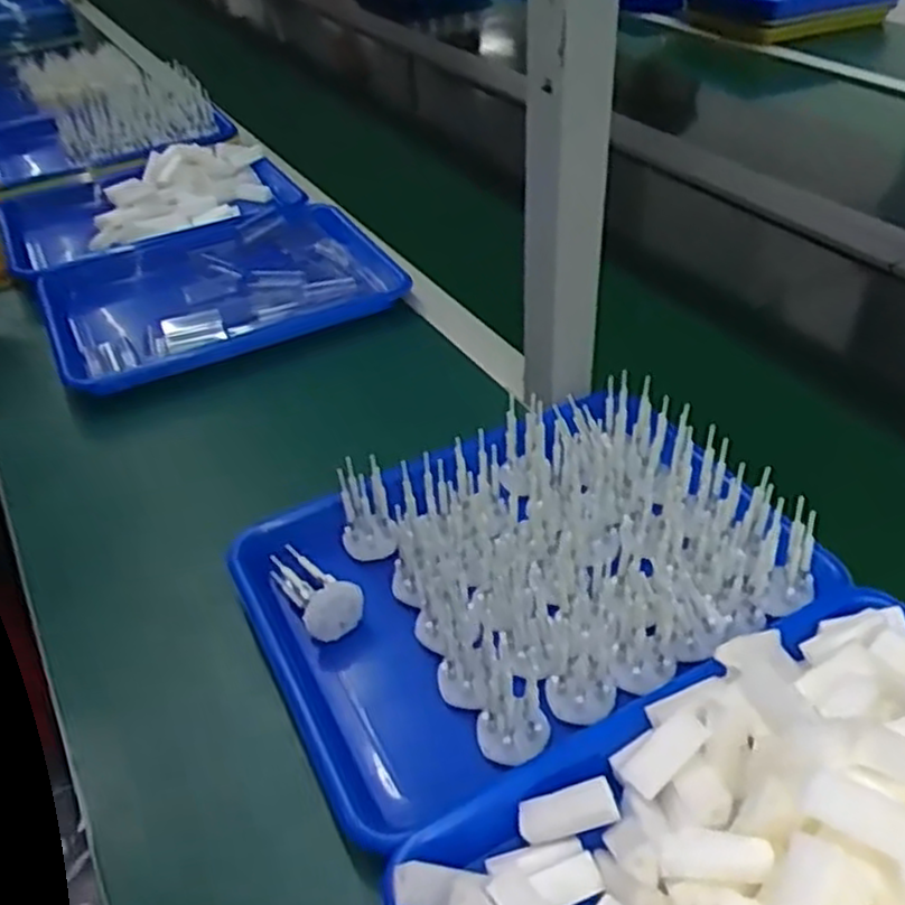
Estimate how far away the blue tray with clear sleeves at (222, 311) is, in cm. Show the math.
Endpoints: (56, 365), (398, 265)
Physical span ≈ 36.5 cm
Span in pixels = sqrt((398 - 56)^2 + (365 - 265)^2) = 356 px
Focal length ≈ 830 px
Distance from the camera = focal length * physical span / span in pixels = 830 * 36.5 / 356 = 85.1 cm
